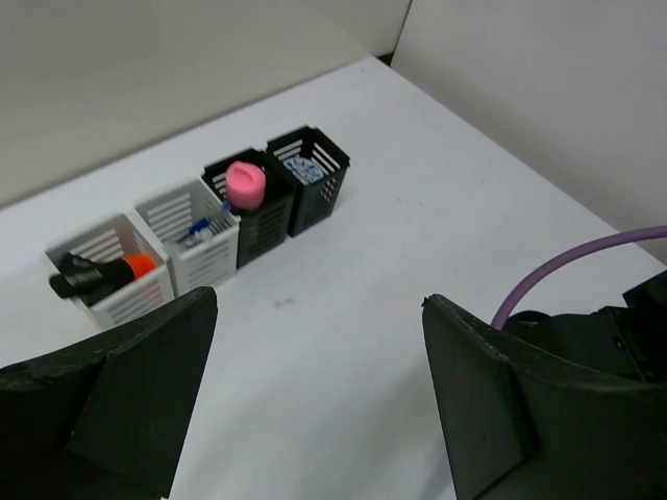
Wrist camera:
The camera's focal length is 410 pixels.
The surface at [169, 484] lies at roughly 11.2 centimeters from the camera.
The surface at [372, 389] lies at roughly 46.4 centimeters from the camera.
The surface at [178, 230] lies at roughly 48.5 centimeters from the camera.
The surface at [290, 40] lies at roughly 66.1 centimeters from the camera.
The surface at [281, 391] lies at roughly 44.0 centimeters from the camera.
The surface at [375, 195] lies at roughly 64.1 centimeters from the camera.
